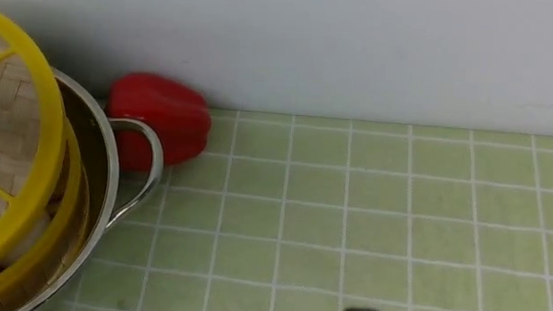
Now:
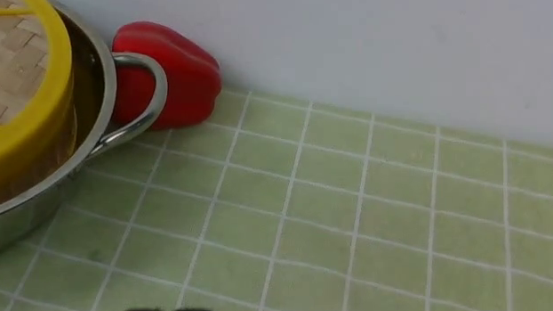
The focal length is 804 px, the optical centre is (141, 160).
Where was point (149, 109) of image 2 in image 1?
[151, 178]
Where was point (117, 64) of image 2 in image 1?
[114, 128]
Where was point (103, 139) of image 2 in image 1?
[116, 212]
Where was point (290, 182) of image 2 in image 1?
[282, 204]
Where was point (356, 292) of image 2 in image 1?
[348, 308]
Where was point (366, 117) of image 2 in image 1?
[345, 125]
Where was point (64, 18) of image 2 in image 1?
[61, 84]
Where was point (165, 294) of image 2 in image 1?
out of view
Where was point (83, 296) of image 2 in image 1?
out of view
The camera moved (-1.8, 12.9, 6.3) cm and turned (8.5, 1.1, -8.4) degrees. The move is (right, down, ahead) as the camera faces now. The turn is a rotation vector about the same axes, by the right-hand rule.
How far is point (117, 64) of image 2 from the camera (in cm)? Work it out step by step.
Match in image 1: (114, 128)
Lens distortion: small
With the camera's turn undone = (114, 128) rotated by (-8.5, -1.1, 8.4) degrees = (95, 242)
Shift in y = 242 − 64 = 178 px
Pixels from centre = 242 − 160 = 82 px
Depth = (focal length × move down − pixels from centre × move ahead) ÷ shift = (804 × 12.9 − 82 × 6.3) ÷ 178 = (10371.6 − 516.6) ÷ 178 = 9855 ÷ 178 = 55.4 cm
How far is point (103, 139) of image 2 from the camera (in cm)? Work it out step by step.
Match in image 1: (116, 212)
Lens distortion: small
With the camera's turn undone = (116, 212) rotated by (-8.5, -1.1, 8.4) degrees = (84, 328)
Shift in y = 328 − 139 = 189 px
Pixels from centre = 328 − 160 = 168 px
Depth = (focal length × move down − pixels from centre × move ahead) ÷ shift = (804 × 12.9 − 168 × 6.3) ÷ 189 = (10371.6 − 1058.4) ÷ 189 = 9313.2 ÷ 189 = 49.3 cm
